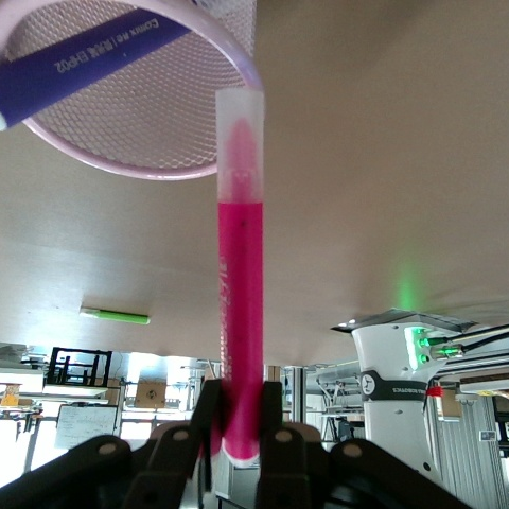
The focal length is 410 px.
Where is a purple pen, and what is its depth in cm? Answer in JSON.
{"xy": [69, 64], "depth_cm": 13.2}
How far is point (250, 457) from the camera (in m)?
0.142
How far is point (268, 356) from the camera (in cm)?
124.8
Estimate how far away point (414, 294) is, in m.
0.648
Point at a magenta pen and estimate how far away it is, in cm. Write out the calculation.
Pixel: (241, 298)
Edges: (236, 463), (241, 87)
Size in the image = sqrt((241 - 236)**2 + (463 - 87)**2) = 376 px
True size ~ 12.5 cm
Distance = focal length * true size / size in the image = 410 * 12.5 / 376 = 13.6 cm
